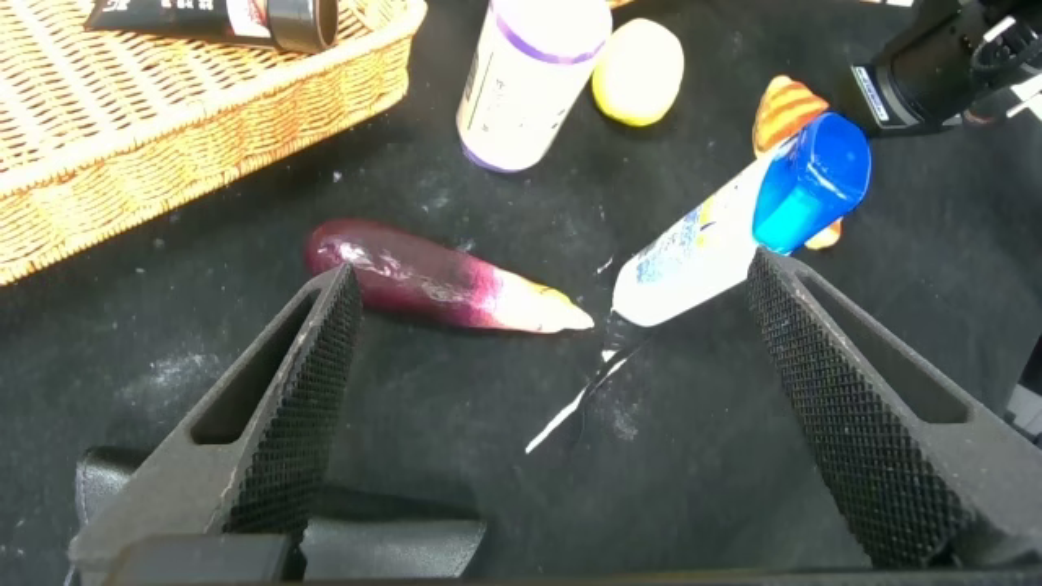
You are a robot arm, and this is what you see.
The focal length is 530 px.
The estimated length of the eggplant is 15.1 cm.
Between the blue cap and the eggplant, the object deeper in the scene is the eggplant.
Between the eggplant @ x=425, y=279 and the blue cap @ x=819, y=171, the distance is 18.7 cm.
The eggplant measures 3.9 cm across.
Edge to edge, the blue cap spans 3.7 cm.
